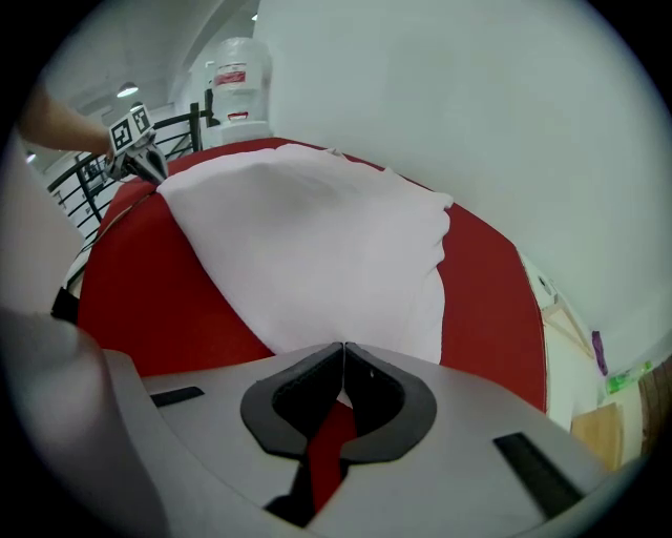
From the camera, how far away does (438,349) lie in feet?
0.36

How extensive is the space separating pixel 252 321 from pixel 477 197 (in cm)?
59.8

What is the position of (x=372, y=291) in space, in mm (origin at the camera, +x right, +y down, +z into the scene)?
(25, 20, 132)

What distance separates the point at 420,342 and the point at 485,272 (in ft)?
0.63

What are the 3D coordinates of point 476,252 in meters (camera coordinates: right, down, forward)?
(0.239, -0.027, 0.237)

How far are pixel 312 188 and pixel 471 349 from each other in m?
0.27

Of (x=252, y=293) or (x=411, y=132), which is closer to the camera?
(x=252, y=293)

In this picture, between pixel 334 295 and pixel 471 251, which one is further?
pixel 471 251

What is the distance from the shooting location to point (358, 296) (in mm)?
129

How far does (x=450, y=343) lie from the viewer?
120mm

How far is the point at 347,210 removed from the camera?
0.19 metres

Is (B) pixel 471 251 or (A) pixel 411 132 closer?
(B) pixel 471 251

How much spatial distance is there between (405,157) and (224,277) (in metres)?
0.58

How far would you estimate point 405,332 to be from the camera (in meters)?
0.12

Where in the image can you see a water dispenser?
(236, 89)

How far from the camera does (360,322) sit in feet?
0.39

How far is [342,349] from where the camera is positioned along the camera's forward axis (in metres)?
0.10

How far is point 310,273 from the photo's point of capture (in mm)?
132
